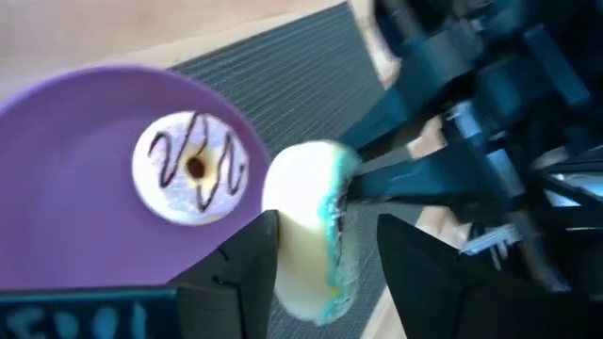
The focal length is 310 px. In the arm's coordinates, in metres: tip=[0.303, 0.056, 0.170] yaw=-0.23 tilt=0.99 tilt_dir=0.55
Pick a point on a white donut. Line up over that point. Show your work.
White donut: pixel (315, 168)
Going straight down, the gripper lands at: (332, 225)
Gap right in the image ≈ -0.006 m
Gap up in the image ≈ 0.021 m
Image right, in the arm's axes = (cos(yaw), sin(yaw)) = (cos(-0.23), sin(-0.23)) = (0.974, -0.228)
Image up, in the arm's axes = (-sin(yaw), cos(yaw)) = (0.228, 0.974)
Move = gap right × image right + gap up × image up = -0.006 × (0.974, -0.228) + 0.021 × (0.228, 0.974) = (-0.001, 0.022) m
Goal = tip + move = (0.303, 0.056) + (-0.001, 0.022) = (0.302, 0.078) m
Distance to move = √((-0.001)² + 0.022²) = 0.022 m
Lined up before moving (within 0.02 m)? 0.022 ≥ 0.02, so no
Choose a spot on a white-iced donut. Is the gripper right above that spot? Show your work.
White-iced donut: pixel (191, 158)
Going straight down, the gripper lands at: (332, 225)
Gap right in the image ≈ 0.007 m (measured parallel to the ground, though from here the point appears left of the landing spot)
Gap up in the image ≈ 0.057 m
Image right, in the arm's axes = (cos(yaw), sin(yaw)) = (cos(-0.23), sin(-0.23)) = (0.974, -0.228)
Image up, in the arm's axes = (-sin(yaw), cos(yaw)) = (0.228, 0.974)
Move = gap right × image right + gap up × image up = 0.007 × (0.974, -0.228) + 0.057 × (0.228, 0.974) = (0.020, 0.054) m
Goal = tip + move = (0.303, 0.056) + (0.020, 0.054) = (0.323, 0.110) m
Distance to move = √(0.020² + 0.054²) = 0.058 m
Lined up (within 0.02 m)? 0.058 ≥ 0.02, so no
